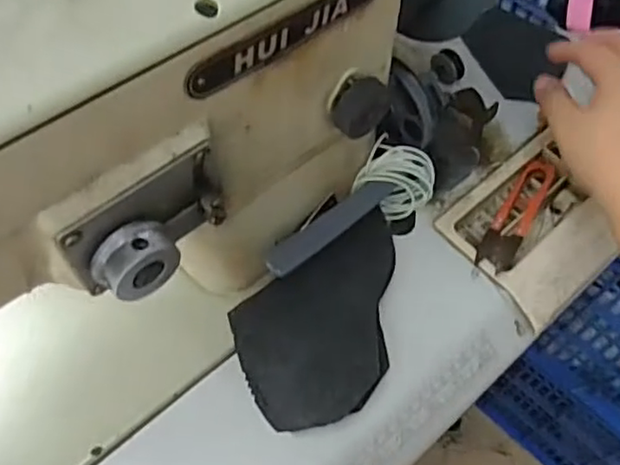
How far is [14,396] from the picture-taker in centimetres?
39.9

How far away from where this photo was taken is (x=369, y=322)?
16.12 inches

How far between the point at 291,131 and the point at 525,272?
8.10 inches

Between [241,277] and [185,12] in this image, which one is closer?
[185,12]

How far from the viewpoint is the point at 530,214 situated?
45.9 cm

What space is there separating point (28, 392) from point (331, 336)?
192mm

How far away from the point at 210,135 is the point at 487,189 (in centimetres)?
25.5

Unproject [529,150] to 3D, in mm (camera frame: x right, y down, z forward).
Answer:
(172, -64, 489)

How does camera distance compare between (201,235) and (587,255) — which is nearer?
(201,235)

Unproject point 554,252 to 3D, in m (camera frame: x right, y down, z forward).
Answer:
(0.175, 0.014, 0.450)

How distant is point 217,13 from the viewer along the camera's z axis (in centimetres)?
25.1

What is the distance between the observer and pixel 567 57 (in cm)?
42.1

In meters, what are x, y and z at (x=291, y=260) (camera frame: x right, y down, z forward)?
(-0.012, 0.017, 0.399)

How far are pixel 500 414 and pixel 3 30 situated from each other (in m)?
0.997

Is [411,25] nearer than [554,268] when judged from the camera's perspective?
Yes

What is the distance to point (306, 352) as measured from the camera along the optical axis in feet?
1.302

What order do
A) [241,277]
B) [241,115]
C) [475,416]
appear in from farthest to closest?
[475,416], [241,277], [241,115]

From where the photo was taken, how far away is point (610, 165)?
0.369m

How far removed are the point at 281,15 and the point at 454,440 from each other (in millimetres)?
936

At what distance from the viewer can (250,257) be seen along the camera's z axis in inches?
16.30

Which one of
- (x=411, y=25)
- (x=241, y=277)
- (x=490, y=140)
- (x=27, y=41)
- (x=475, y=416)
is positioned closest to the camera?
(x=27, y=41)

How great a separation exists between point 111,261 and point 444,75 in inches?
11.56

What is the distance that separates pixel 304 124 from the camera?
34.4 centimetres
